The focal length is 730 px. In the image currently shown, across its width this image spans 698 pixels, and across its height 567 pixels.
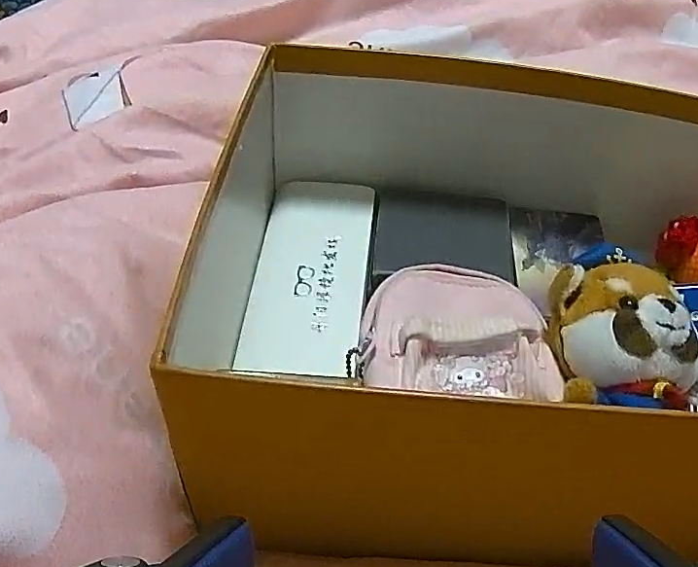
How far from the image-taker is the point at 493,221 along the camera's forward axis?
39.5 cm

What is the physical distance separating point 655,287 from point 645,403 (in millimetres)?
58

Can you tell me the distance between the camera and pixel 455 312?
315mm

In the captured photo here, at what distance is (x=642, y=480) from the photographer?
225mm

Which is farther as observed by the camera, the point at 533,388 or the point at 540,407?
the point at 533,388

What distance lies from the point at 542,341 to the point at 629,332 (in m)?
0.048

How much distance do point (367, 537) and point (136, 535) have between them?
3.52 inches

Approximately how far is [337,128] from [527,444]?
9.28 inches

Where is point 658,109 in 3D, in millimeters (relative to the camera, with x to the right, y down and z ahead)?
(161, -96, 346)

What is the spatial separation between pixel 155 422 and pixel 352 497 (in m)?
0.087

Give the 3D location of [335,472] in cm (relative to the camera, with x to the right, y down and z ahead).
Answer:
(-0.5, 6.4, 23.6)

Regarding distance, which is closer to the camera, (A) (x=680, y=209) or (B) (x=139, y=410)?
(B) (x=139, y=410)

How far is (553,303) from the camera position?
1.083 ft

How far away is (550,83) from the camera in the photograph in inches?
13.96

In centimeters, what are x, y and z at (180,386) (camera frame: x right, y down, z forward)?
(-5.2, 3.1, 21.5)

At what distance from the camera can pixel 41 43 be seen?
570 mm

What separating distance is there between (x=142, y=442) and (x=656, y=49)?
574 millimetres

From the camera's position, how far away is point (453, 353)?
29.8 cm

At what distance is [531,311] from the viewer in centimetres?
32.6

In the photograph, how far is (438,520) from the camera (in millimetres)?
254
